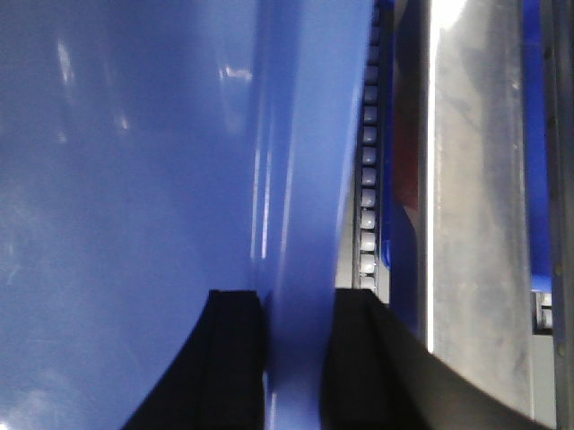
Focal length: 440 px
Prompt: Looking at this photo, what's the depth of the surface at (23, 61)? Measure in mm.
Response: 201 millimetres

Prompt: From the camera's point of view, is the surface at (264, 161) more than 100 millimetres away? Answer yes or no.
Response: yes

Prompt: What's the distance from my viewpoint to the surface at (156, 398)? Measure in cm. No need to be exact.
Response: 7 centimetres

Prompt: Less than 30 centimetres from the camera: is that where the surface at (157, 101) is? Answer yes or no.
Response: yes

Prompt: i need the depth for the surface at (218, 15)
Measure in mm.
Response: 206 millimetres

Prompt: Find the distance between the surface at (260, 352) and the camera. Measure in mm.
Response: 91 millimetres

